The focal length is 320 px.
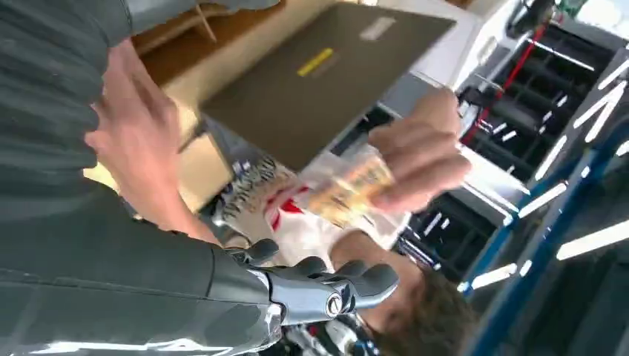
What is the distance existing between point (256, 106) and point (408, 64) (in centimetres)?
22.7

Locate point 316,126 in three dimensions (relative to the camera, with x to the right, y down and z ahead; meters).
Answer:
(0.002, -0.070, 0.420)

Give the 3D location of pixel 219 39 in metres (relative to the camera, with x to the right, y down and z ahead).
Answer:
(-0.127, -0.187, 0.425)

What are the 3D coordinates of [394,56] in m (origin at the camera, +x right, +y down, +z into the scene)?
(0.118, -0.182, 0.472)

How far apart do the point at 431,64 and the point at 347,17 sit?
275 mm

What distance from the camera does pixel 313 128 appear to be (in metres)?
0.418

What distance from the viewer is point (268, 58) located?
555 millimetres

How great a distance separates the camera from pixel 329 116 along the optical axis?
42.5 cm

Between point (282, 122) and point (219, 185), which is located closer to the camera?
point (282, 122)

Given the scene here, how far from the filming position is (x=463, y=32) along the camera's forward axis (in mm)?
651

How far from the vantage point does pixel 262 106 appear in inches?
18.70

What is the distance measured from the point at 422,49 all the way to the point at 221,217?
57.7cm

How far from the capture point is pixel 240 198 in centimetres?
77.3

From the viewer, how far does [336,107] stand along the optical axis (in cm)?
43.2

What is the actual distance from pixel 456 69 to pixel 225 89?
0.514 m

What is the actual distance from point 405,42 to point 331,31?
0.141 metres

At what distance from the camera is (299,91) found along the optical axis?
18.72 inches

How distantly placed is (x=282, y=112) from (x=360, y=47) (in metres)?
0.176

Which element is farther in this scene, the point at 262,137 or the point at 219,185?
the point at 219,185

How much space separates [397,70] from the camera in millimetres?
449
